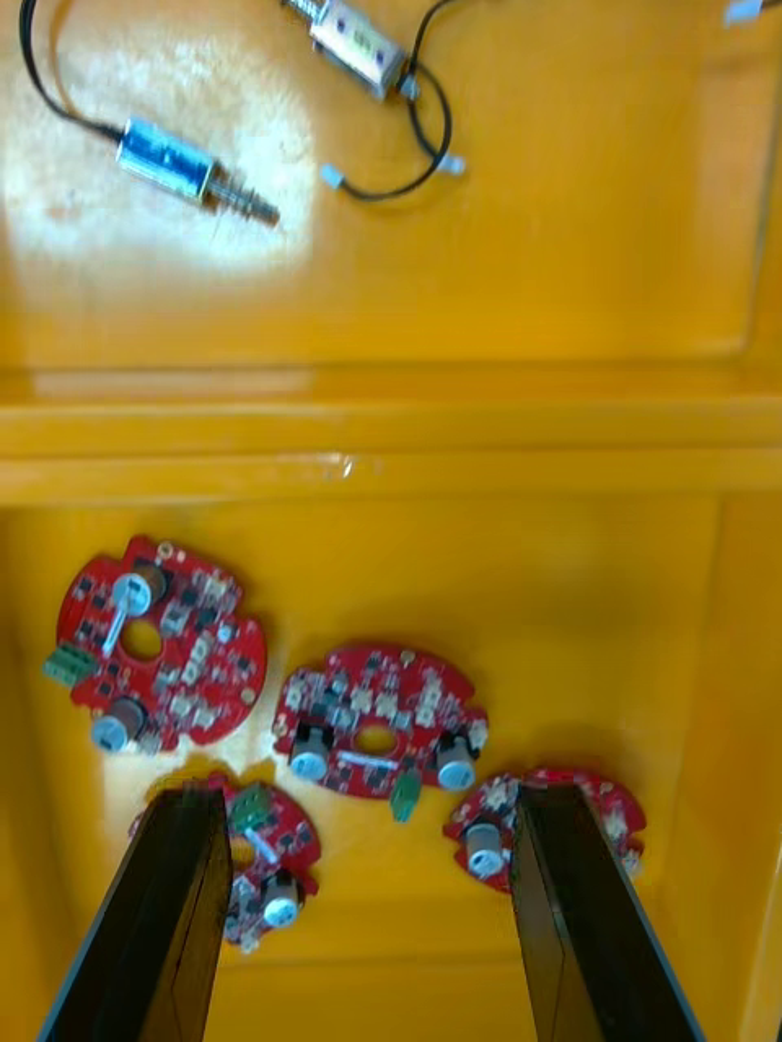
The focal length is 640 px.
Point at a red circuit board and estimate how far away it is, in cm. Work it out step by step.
Pixel: (207, 671)
Edges: (72, 585), (253, 704)
Apparent size = √((253 - 72)² + (704 - 585)²) = 217 px
Actual size ≈ 9.0 cm
Depth = focal length × actual size / apparent size = 640 × 9.0 / 217 = 26.5 cm
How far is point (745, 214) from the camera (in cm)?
23.3
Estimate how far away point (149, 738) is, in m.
0.276
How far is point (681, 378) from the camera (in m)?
0.216
